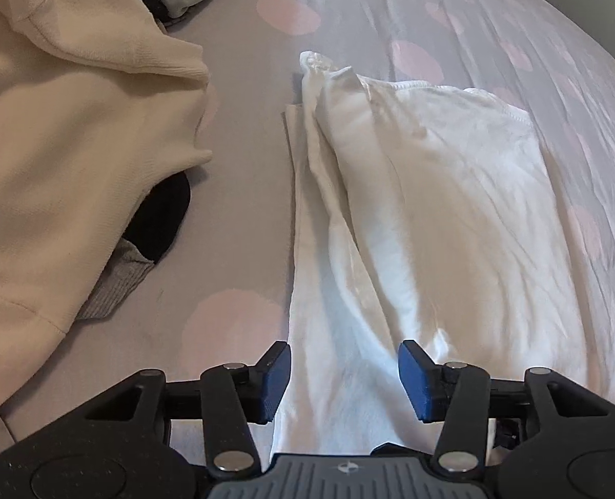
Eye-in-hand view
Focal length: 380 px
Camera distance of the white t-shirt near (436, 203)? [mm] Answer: ~284 millimetres
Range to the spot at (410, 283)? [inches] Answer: ~8.3 inches
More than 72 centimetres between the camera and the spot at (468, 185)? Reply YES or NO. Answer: NO
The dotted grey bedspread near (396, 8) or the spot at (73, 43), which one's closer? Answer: the spot at (73, 43)
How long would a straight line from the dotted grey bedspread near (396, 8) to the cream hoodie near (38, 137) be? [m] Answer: ~0.454 metres
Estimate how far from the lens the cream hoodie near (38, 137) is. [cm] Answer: ~15.9 centimetres
